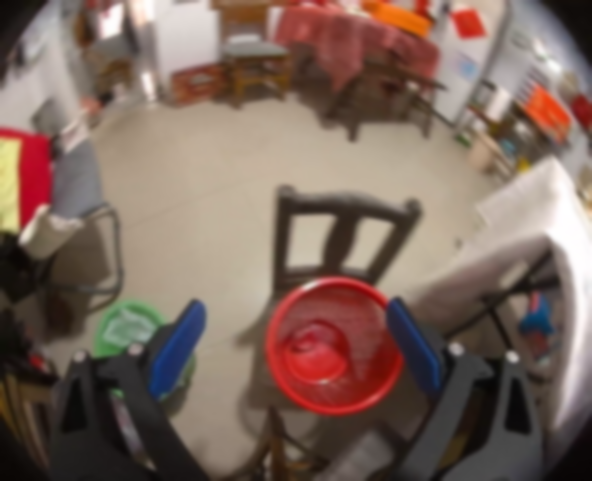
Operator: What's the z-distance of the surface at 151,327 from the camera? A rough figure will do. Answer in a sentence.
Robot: The surface at 151,327 lies at roughly 0.44 m from the camera.
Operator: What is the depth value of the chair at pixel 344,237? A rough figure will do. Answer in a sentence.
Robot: In this image, the depth of the chair at pixel 344,237 is roughly 0.41 m.
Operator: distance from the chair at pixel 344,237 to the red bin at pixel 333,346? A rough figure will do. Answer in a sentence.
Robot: A string stretched from the chair at pixel 344,237 to the red bin at pixel 333,346 would measure 0.24 m.
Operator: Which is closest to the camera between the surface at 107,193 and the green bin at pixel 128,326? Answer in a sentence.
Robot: Comparing the surface at 107,193 and the green bin at pixel 128,326, the smaller distance from the camera belongs to the green bin at pixel 128,326.
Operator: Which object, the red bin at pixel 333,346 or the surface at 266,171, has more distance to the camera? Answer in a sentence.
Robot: Comparing the red bin at pixel 333,346 with the surface at 266,171, the object at greater depth is the surface at 266,171.
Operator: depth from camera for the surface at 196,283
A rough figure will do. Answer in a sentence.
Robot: From the lens, the surface at 196,283 is about 0.75 m away.
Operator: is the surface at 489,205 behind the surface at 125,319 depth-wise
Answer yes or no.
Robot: yes
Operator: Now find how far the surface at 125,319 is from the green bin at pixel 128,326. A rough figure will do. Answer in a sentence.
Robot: The straight-line distance between the green bin at pixel 128,326 and the surface at 125,319 is 0.02 m.
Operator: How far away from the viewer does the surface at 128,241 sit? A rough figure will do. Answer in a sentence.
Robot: In this image, the depth of the surface at 128,241 is roughly 0.79 m.
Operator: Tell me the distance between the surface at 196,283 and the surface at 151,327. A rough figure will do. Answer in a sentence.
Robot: The distance from the surface at 196,283 to the surface at 151,327 is 0.31 m.
